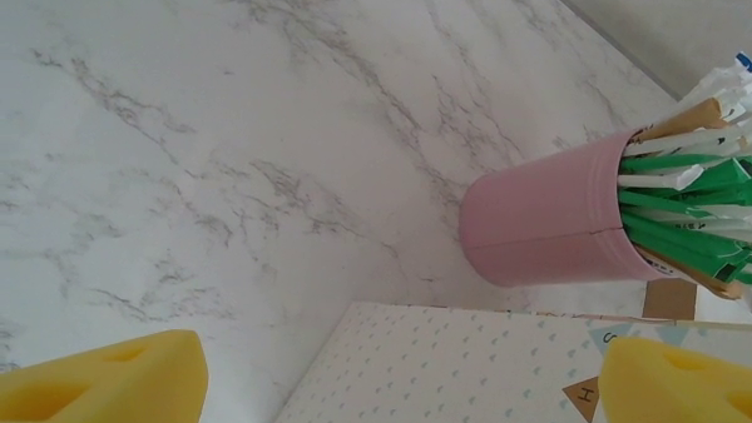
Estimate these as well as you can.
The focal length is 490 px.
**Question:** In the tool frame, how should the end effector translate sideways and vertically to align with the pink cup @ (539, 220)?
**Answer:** Right 95 mm, then down 106 mm.

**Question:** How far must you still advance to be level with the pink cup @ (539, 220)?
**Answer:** 233 mm.

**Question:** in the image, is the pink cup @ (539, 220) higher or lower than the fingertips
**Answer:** Higher.

